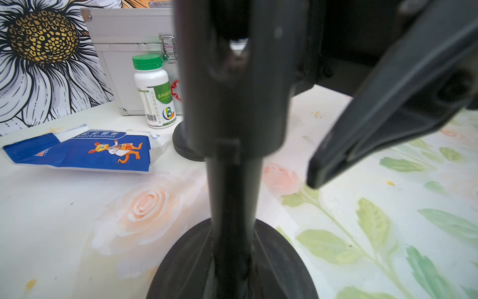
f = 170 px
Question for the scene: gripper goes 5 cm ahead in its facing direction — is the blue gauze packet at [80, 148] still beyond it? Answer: Yes
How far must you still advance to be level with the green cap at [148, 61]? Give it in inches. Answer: 8.6 in or so.
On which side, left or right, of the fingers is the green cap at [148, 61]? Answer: Left, judging by the image.
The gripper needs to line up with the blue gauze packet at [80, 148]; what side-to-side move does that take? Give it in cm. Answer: Maybe 18.3 cm left.
